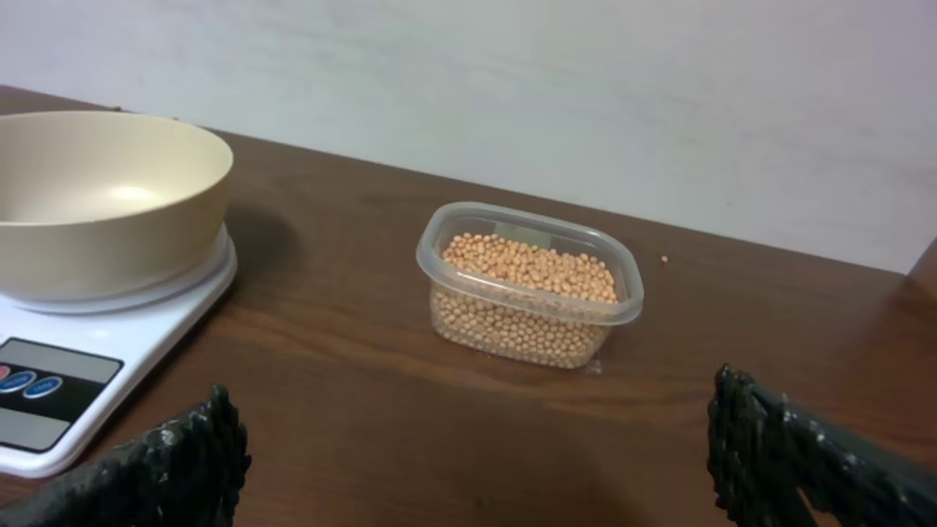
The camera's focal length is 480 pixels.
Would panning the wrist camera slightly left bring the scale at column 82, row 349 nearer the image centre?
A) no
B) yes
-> B
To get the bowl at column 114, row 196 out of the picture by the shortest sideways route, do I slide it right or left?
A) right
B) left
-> B
